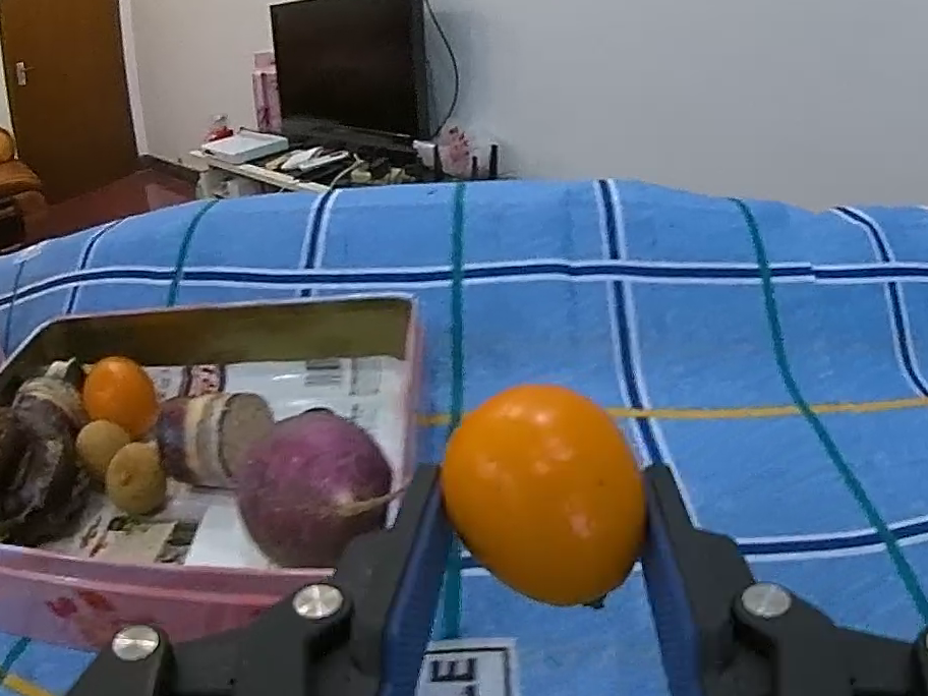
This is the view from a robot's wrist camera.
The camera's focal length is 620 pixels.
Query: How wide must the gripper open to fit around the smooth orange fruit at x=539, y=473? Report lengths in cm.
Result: approx. 3.3 centimetres
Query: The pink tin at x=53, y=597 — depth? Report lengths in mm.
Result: approx. 132 millimetres
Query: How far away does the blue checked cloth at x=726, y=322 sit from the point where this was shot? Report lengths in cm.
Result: approx. 29.9 centimetres
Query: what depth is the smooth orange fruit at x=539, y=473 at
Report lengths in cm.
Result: approx. 9.9 centimetres
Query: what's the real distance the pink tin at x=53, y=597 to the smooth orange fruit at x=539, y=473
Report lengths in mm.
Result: approx. 162 millimetres
